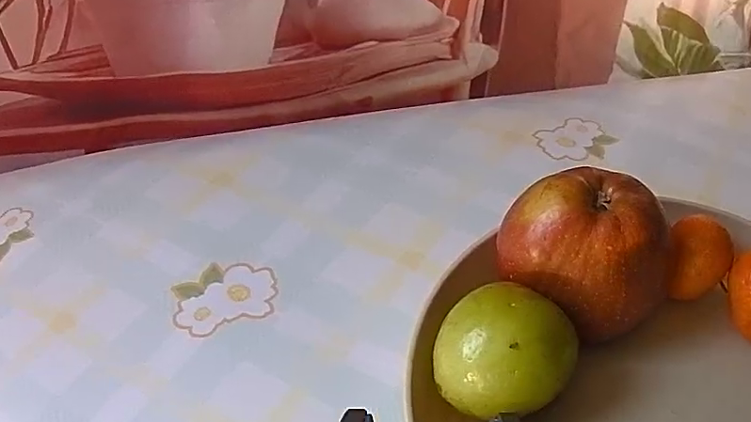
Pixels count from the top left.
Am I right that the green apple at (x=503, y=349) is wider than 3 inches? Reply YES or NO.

NO.

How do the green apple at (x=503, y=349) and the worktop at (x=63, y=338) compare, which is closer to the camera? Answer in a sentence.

Measured from the camera, the closer of the green apple at (x=503, y=349) and the worktop at (x=63, y=338) is the green apple.

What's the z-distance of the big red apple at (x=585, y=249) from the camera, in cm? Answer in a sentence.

The big red apple at (x=585, y=249) appears at a camera distance of 23.6 centimeters.

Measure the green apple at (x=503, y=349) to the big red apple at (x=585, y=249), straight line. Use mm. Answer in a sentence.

The actual distance between the green apple at (x=503, y=349) and the big red apple at (x=585, y=249) is close to 46 millimeters.

